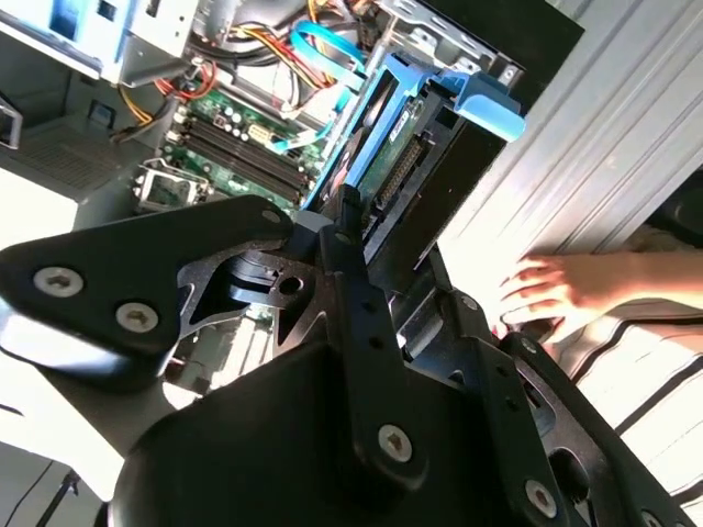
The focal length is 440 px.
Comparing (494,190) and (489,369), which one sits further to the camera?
(494,190)

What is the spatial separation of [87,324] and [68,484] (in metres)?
1.541

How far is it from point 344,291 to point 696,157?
0.540m

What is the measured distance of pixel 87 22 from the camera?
26.7cm

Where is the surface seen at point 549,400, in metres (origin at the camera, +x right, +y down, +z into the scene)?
(0.049, 0.034, 0.105)

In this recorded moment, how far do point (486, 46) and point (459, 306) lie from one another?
0.214m

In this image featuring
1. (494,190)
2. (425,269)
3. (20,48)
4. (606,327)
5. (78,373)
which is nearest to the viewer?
(78,373)

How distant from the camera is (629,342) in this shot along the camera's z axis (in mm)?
638

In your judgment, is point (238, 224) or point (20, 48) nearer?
point (238, 224)

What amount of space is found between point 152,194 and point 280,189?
0.142 meters

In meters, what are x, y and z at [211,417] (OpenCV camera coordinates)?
(-0.020, 0.023, 0.063)

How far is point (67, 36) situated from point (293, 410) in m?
0.313

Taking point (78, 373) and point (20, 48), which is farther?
point (20, 48)

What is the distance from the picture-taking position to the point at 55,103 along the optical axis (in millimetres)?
433

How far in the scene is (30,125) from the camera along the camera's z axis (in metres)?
0.398

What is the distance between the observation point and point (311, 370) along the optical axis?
0.080 metres

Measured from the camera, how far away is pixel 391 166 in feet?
0.471

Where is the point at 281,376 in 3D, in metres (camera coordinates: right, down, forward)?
(-0.012, 0.020, 0.076)

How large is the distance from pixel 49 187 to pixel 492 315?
0.498m

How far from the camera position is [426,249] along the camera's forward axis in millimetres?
137

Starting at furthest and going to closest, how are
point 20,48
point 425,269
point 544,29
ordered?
1. point 20,48
2. point 544,29
3. point 425,269

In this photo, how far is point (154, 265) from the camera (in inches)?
3.14

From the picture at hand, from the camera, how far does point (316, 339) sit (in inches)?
3.70
